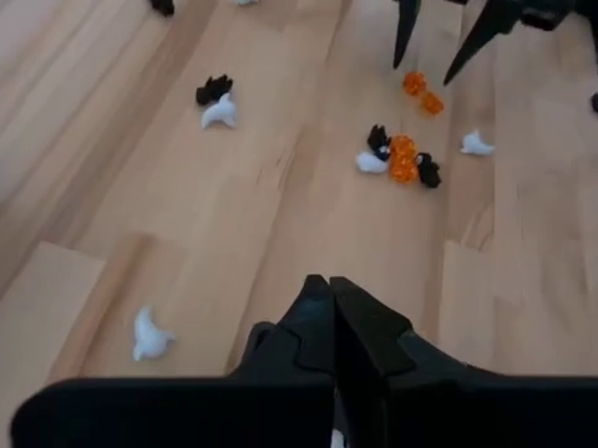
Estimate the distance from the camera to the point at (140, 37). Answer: 341 mm
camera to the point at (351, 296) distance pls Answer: 91 mm
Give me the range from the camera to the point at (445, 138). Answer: 379 mm
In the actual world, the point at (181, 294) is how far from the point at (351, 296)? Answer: 190 mm
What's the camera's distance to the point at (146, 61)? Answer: 331 mm
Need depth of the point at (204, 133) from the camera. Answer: 314 mm
